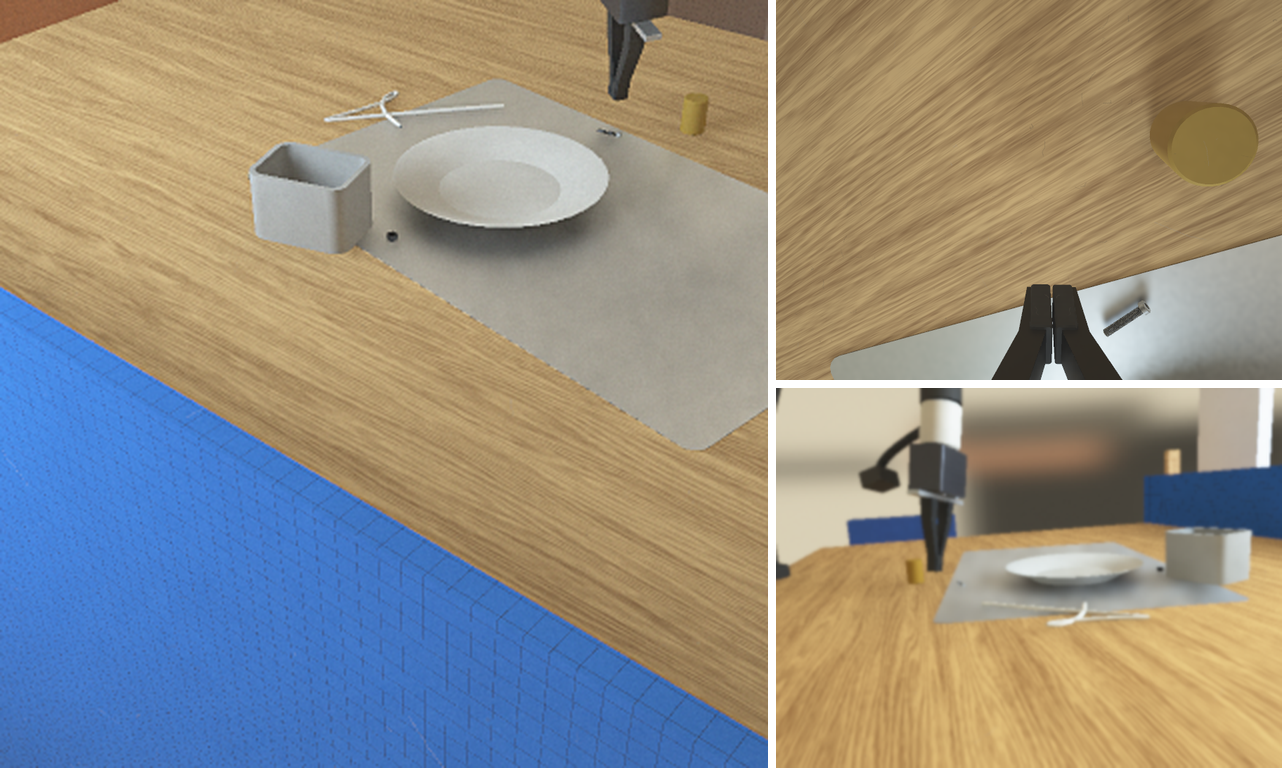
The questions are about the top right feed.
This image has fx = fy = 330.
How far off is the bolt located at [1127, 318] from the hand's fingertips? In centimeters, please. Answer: 4.5
